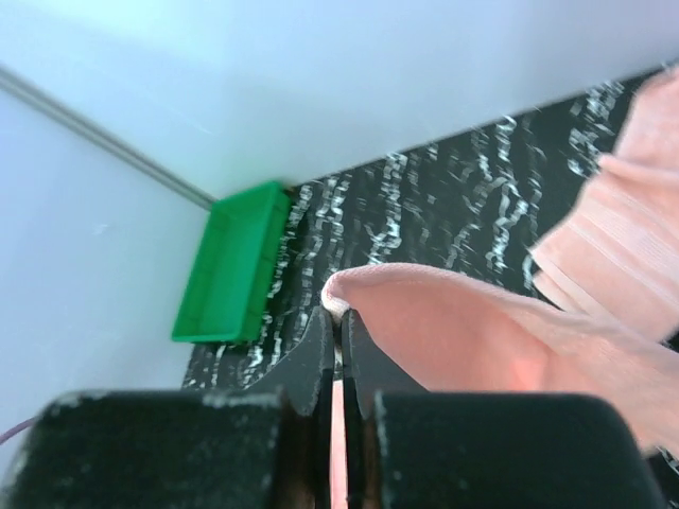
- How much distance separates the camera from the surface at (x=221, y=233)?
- approx. 1.076 m
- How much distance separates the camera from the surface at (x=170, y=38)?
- approx. 0.651 m
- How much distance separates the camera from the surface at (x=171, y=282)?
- approx. 1.004 m
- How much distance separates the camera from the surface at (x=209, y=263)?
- approx. 1.037 m
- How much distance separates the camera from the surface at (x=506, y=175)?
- approx. 0.650 m
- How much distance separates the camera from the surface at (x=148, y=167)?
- approx. 0.979 m
